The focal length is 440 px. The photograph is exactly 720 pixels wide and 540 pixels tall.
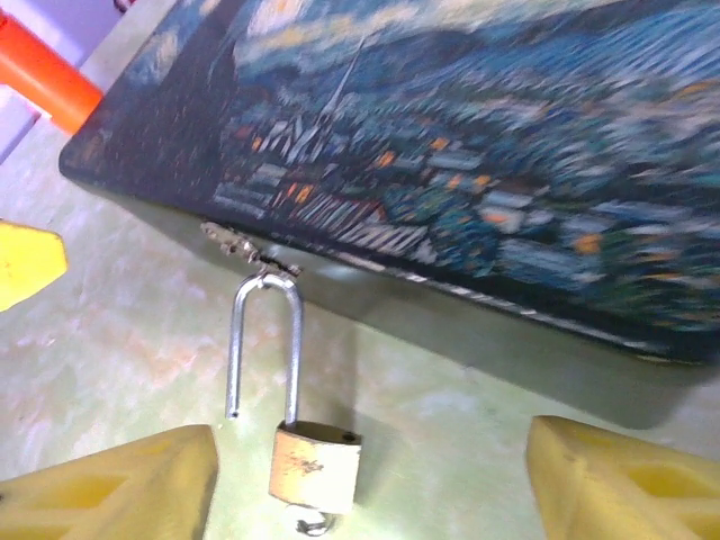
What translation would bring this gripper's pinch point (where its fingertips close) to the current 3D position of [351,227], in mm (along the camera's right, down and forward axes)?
(-4, -46, 9)

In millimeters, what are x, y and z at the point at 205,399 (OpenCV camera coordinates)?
(-75, 62, 208)

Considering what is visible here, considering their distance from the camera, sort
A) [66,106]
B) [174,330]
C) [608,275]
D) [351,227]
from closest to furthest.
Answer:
[608,275] → [351,227] → [174,330] → [66,106]

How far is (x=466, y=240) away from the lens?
0.287 ft

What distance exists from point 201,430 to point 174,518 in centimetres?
1.7

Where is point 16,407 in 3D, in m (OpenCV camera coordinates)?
(-0.215, 0.085, 0.269)

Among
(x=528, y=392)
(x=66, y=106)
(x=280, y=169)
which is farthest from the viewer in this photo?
(x=66, y=106)

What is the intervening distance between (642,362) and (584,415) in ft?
0.275

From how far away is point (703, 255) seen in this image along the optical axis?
0.223ft

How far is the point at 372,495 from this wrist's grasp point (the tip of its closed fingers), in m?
0.078

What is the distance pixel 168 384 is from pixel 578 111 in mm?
216

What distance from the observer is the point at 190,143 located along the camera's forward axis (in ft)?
0.491

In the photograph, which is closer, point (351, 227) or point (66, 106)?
point (351, 227)

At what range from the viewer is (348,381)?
0.181 metres

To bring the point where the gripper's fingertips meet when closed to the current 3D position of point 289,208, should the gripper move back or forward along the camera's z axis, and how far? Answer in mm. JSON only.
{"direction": "forward", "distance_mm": 21}

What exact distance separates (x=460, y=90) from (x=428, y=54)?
0.062ft

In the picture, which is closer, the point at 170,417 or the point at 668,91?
the point at 668,91

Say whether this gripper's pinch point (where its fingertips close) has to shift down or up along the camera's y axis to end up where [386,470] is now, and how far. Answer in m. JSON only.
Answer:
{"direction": "down", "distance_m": 0.036}

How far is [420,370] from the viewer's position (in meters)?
0.170

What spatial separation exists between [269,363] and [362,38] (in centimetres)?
13.9

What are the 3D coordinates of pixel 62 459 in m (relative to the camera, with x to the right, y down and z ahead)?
(-0.161, 0.101, 0.232)

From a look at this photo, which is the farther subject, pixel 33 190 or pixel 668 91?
pixel 33 190

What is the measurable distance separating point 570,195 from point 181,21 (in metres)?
0.199

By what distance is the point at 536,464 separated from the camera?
0.090 metres

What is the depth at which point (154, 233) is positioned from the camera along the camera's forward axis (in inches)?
11.29

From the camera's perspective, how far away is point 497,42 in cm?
10.8

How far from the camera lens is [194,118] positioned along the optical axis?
0.156 meters
